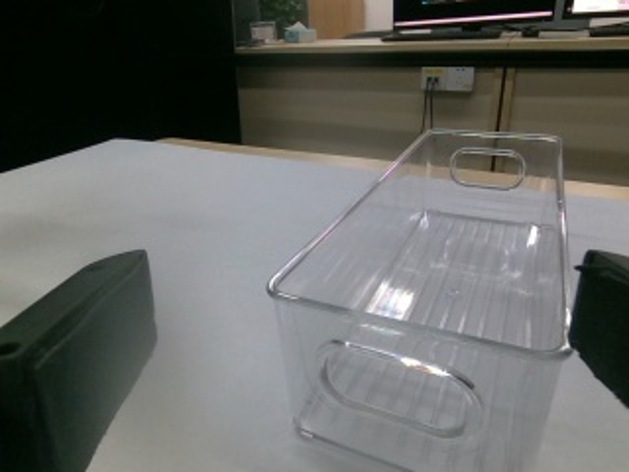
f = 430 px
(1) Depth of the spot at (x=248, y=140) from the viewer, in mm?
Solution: 1907 mm
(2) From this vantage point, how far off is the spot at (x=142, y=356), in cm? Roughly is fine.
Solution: 8 cm
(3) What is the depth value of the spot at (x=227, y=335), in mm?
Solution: 247 mm
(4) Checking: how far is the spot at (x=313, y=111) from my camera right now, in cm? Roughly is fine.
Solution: 171 cm
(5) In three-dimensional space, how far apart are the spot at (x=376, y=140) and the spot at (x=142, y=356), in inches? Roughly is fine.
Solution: 64 in
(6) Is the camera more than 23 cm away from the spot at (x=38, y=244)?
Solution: yes
